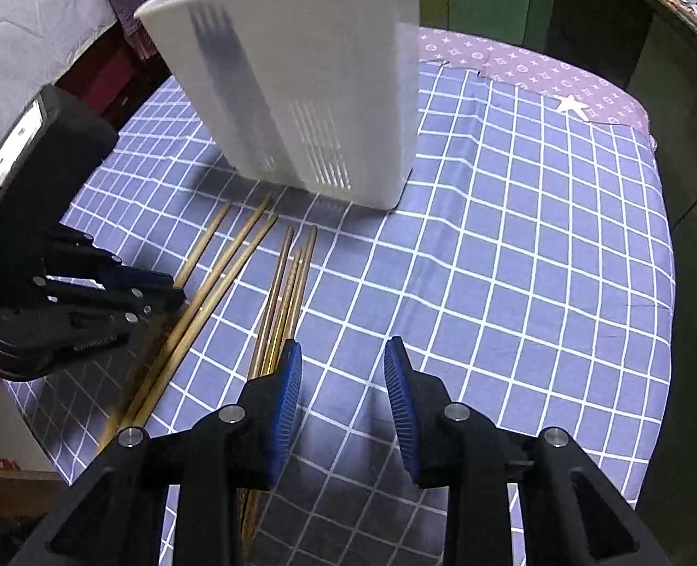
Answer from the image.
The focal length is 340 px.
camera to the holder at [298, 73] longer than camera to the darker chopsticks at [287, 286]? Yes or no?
no
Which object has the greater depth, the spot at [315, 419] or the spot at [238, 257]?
Of the spot at [315, 419] and the spot at [238, 257], the one with the larger depth is the spot at [238, 257].
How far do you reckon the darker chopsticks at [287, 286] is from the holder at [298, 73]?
The actual distance between the darker chopsticks at [287, 286] and the holder at [298, 73] is close to 4.9 inches.
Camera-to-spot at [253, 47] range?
The depth of the spot at [253, 47] is 4.7 inches.
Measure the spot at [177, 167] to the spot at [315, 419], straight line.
A string stretched from the spot at [177, 167] to the spot at [315, 419] would measure 9.9 inches.
